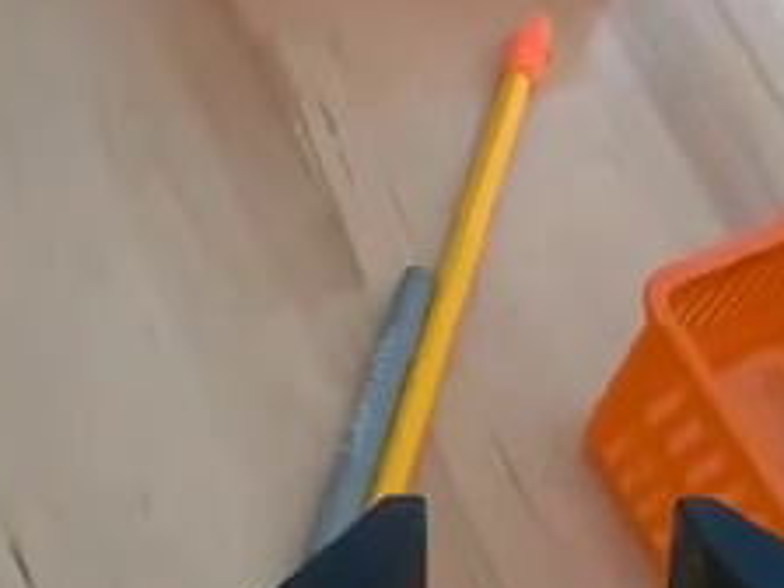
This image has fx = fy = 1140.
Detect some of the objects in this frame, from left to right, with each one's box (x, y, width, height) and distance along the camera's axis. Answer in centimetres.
gray marker: [308, 266, 126, 290], 22.5 cm
yellow pencil: [371, 14, 182, 490], 30.4 cm

